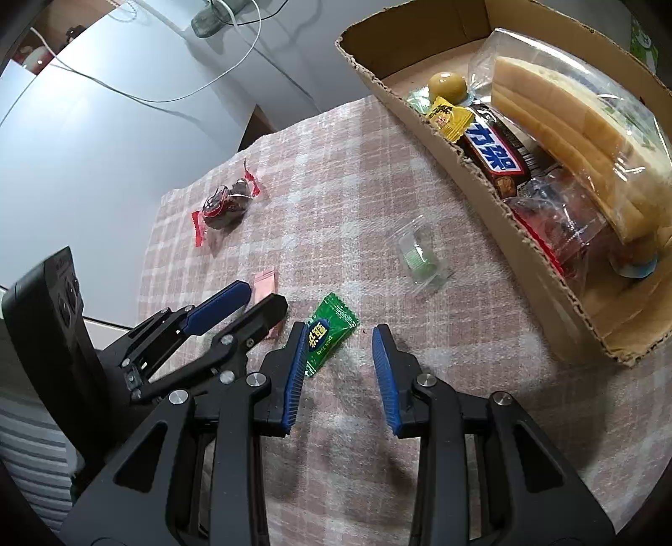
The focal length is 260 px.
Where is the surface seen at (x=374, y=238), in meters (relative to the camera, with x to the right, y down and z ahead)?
(0.022, -0.015, 0.148)

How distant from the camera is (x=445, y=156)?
0.308ft

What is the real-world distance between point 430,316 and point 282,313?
0.291 feet

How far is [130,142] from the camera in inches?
11.65

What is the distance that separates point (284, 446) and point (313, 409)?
0.036 meters

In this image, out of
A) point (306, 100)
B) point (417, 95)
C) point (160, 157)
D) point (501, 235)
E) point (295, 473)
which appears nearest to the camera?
point (501, 235)

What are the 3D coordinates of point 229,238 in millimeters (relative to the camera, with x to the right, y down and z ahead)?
(-97, -24, 218)

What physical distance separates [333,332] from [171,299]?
0.210m

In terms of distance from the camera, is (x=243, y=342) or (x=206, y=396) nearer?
(x=206, y=396)

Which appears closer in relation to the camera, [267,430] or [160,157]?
[267,430]

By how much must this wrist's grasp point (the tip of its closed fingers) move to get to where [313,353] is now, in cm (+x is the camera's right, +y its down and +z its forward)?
(-1.5, 1.4, 1.2)

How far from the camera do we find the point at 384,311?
0.437 feet

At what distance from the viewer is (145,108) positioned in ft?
1.014

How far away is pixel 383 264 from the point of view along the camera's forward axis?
0.464ft

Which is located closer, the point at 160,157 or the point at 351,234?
the point at 351,234

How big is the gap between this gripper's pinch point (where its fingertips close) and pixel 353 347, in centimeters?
1.3

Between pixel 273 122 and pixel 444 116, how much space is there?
2.248ft

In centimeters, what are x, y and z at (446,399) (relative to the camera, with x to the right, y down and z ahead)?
(3.4, 4.2, 6.8)

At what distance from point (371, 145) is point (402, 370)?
0.151 metres

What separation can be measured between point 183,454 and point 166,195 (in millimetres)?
408

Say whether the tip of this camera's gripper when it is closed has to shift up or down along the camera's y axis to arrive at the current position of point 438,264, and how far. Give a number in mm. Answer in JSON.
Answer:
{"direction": "up", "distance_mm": 37}

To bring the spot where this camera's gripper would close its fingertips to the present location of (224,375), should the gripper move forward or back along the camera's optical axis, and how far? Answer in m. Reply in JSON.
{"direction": "back", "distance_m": 0.034}

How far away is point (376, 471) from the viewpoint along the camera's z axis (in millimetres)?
103

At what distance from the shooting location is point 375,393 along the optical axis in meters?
0.121

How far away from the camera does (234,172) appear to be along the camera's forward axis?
0.246 m

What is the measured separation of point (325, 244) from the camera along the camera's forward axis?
0.164 meters

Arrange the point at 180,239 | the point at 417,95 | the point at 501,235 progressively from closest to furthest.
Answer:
the point at 501,235
the point at 417,95
the point at 180,239
